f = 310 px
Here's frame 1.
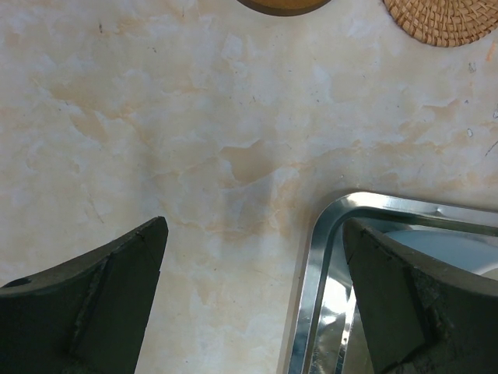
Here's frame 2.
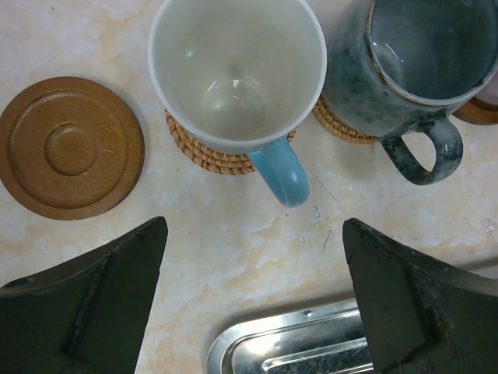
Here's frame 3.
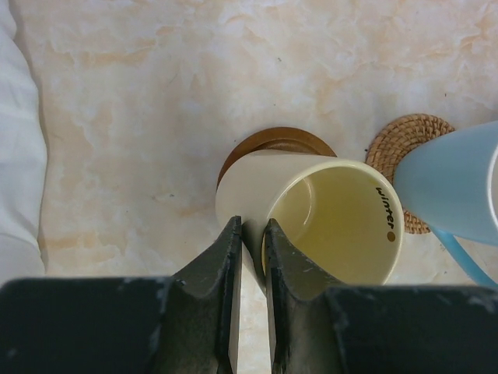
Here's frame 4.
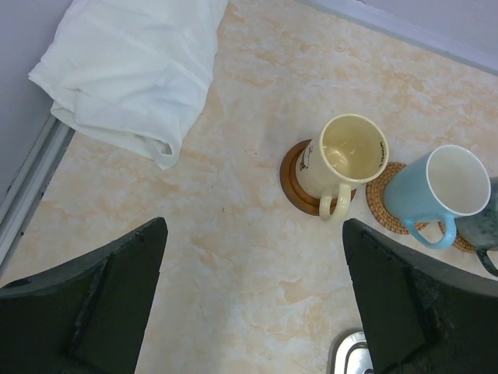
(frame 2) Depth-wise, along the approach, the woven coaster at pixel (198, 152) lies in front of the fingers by 4 inches.
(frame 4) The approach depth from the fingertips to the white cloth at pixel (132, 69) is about 11 inches.
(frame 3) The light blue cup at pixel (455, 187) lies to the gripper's right.
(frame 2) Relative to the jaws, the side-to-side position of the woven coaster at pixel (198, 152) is 2 inches to the left.
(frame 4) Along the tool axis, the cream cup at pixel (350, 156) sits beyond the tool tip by 8 inches.
